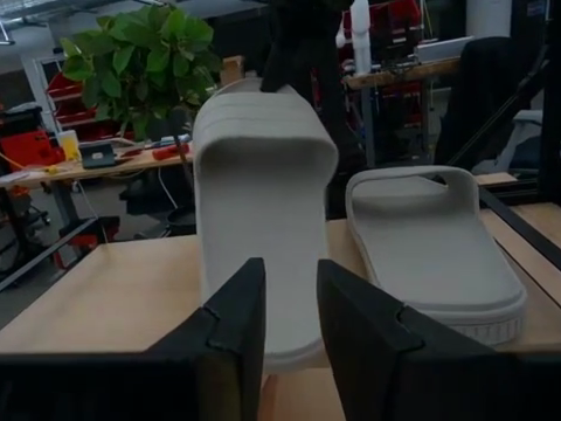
| depth reading for point (20, 53) | 454cm. |
| camera proximity point (435, 204) vs point (220, 337) | Point (220, 337). |
| measured distance point (267, 237) to point (290, 349) | 8cm. |
| viewer distance to point (267, 237) | 27cm. |
| range point (435, 204) to point (286, 388) | 23cm. |
| closest between point (11, 337) and point (286, 388) | Point (11, 337). |
| point (290, 349) distance from lens | 22cm. |
